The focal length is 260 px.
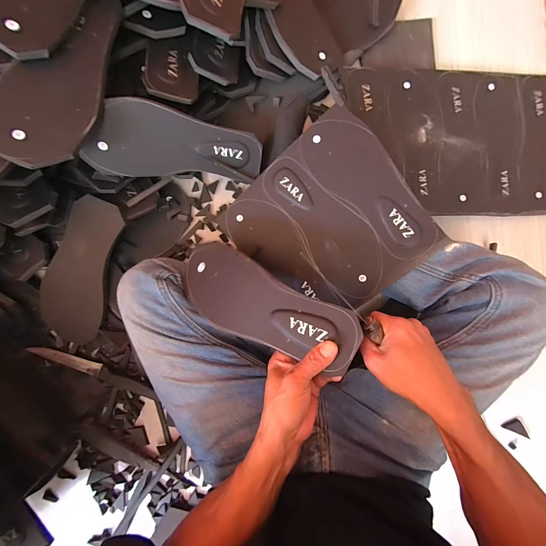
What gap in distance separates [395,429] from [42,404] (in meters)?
0.573

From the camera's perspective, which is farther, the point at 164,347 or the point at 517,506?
the point at 164,347

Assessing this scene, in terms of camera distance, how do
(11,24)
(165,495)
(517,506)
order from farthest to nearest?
(165,495) > (11,24) > (517,506)

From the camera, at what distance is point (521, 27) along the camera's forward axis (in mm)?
502

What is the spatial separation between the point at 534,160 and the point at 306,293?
0.509 metres

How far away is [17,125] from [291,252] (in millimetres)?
377

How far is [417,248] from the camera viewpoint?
372 millimetres

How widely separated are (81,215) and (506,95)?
77.4 centimetres

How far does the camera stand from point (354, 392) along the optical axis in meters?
0.374

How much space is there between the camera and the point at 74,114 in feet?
1.048

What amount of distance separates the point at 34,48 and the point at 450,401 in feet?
1.927

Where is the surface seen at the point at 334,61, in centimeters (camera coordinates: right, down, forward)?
(10.6, -36.4, 44.4)

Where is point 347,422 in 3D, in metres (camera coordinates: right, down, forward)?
(0.105, 0.210, 0.364)

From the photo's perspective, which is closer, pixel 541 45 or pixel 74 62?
pixel 74 62

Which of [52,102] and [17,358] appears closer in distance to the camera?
[52,102]

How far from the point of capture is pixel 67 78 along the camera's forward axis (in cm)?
31.7

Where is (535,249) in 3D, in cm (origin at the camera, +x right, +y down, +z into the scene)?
(50.5, -4.4, 49.8)

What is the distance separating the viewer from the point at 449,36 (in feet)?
1.640

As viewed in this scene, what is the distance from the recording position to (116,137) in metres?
0.366

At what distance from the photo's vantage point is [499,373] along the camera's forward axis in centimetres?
33.1

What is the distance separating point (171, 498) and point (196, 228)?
0.515 meters

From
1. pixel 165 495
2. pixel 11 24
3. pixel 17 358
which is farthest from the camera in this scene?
pixel 165 495

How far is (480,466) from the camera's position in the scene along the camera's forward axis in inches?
9.35
